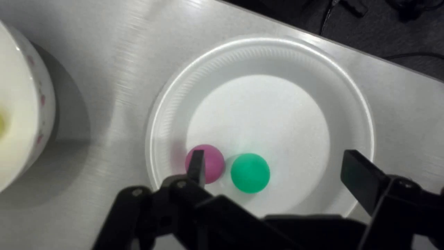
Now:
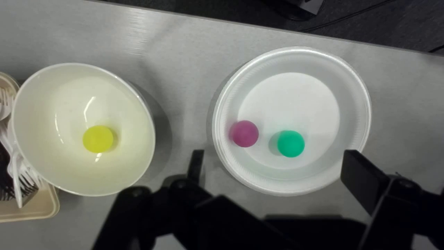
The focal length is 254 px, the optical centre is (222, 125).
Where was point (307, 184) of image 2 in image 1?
hidden
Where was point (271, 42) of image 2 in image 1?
[248, 31]
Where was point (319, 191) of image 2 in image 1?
out of view
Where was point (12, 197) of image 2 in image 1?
out of view
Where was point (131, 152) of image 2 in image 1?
[13, 151]
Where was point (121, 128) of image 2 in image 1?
[11, 112]
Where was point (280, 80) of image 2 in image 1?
[254, 84]
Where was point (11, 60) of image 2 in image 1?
out of view
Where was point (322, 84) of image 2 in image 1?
[311, 100]
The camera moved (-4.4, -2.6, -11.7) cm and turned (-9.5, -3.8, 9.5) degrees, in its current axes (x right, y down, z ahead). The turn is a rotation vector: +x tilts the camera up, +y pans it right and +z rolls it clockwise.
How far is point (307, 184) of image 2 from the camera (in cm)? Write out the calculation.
Match in image 1: hidden, so can't triangulate
Depth: about 40.2 cm
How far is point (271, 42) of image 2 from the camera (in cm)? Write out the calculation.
Match in image 1: (248, 31)
Lens distortion: small
With the camera's turn undone = (248, 31) rotated by (9.5, 3.8, -9.5) degrees = (247, -26)
Parallax in y = -26 - 42 = -68 px
Pixels from centre = -26 - 125 = -151 px
Depth = (focal length * move down - pixels from centre * move ahead) / parallax = (254 * (-2.6) - (-151) * (-11.7)) / (-68) = (-660.4 - 1766.7) / (-68) = -2427.1 / (-68) = 35.7 cm
